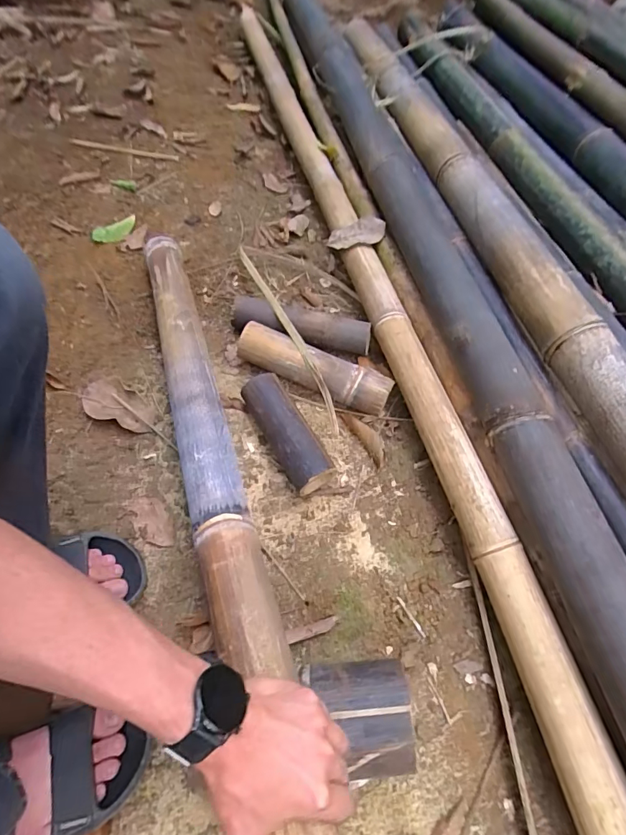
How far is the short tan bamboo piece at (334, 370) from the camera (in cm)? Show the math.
Endpoints: (238, 340), (387, 400)
Real size ≈ 25.8 cm
Size in pixels = √((387 - 238)² + (400 - 340)²) = 161 px
Focal length ≈ 440 px
Distance = focal length · real size / size in pixels = 440 · 25.8 / 161 = 70.5 cm
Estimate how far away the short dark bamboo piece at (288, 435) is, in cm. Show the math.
Endpoints: (251, 377), (319, 488)
Real size ≈ 19.0 cm
Size in pixels = √((319 - 251)² + (488 - 377)²) = 130 px
Distance = focal length · real size / size in pixels = 440 · 19.0 / 130 = 64.3 cm
